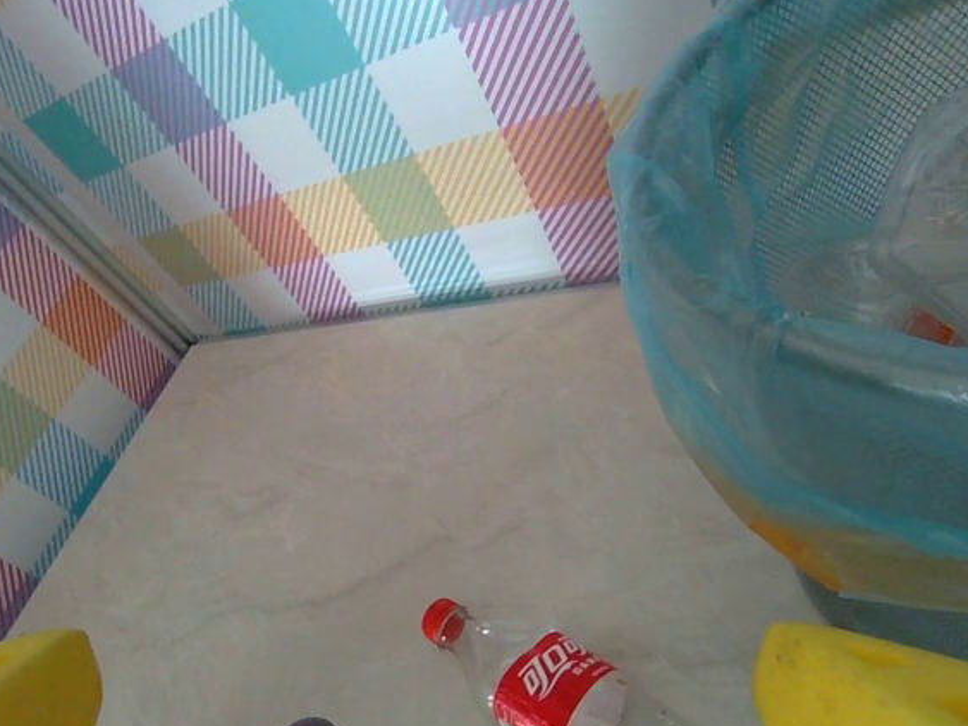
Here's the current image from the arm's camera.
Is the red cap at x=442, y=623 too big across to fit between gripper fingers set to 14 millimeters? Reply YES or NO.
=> YES.
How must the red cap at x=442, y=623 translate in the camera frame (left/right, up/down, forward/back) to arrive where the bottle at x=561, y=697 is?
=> 60 millimeters to the right, then 13 millimeters down, then 85 millimeters back.
